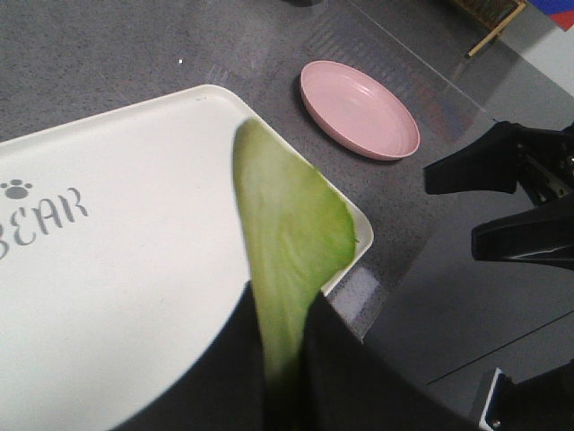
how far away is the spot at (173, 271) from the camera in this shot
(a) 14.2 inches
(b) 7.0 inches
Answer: a
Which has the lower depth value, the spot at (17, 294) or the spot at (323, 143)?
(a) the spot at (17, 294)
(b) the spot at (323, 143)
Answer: a
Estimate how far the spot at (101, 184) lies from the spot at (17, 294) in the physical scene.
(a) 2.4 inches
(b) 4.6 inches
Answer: b
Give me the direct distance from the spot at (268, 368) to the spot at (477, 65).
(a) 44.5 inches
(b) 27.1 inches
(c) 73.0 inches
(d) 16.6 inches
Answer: a
